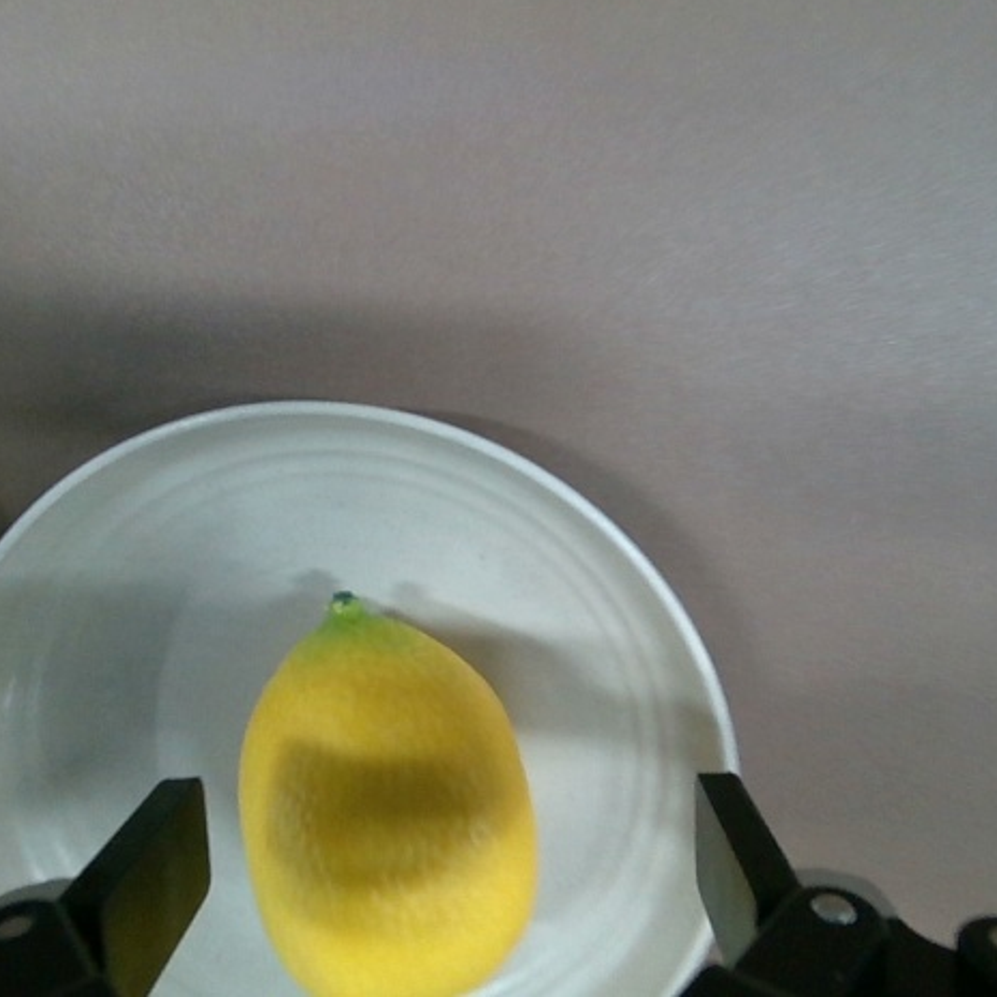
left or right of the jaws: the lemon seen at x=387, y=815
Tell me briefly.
It's left for the lemon seen at x=387, y=815.
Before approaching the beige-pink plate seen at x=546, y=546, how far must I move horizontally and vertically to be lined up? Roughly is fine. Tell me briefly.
That's 20mm right and 40mm up.
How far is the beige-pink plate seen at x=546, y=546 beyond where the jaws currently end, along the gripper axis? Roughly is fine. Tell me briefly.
40mm more.
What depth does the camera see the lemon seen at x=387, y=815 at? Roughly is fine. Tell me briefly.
About 155mm.
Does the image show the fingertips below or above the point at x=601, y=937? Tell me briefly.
The fingertips appear above the point at x=601, y=937 in the image.
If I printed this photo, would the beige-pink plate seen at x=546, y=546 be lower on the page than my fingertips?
No.
